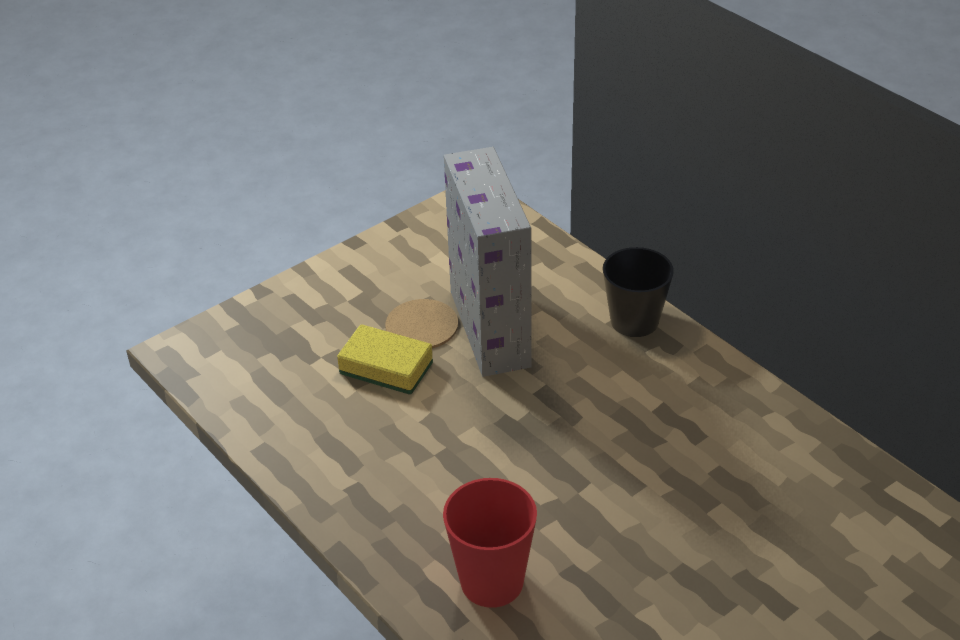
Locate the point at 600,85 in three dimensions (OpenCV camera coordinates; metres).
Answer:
(0.163, -0.317, 1.869)

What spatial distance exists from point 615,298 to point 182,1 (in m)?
2.430

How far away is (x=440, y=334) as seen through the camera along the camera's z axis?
5.302 ft

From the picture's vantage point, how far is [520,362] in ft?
5.137

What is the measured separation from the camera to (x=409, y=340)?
1572 mm

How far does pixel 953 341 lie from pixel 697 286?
41.3 cm

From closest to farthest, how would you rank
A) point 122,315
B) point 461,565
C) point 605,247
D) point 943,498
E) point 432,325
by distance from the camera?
point 461,565
point 943,498
point 432,325
point 605,247
point 122,315

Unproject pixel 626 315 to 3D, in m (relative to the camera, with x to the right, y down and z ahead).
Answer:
(0.168, -0.005, 1.584)

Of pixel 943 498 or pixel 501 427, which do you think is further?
pixel 501 427

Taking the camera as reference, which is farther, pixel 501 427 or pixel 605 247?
pixel 605 247

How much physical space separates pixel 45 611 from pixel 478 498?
44.86 inches

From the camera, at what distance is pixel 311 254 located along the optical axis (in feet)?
9.333

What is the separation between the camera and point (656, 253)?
1600 millimetres

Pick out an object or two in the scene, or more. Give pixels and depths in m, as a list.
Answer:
- sponge (385,359): 1.549 m
- coaster (423,321): 1.634 m

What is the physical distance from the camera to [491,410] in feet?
5.008

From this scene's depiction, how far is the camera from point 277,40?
3495 millimetres

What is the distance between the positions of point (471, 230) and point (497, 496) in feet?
0.977

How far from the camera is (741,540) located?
1381 mm
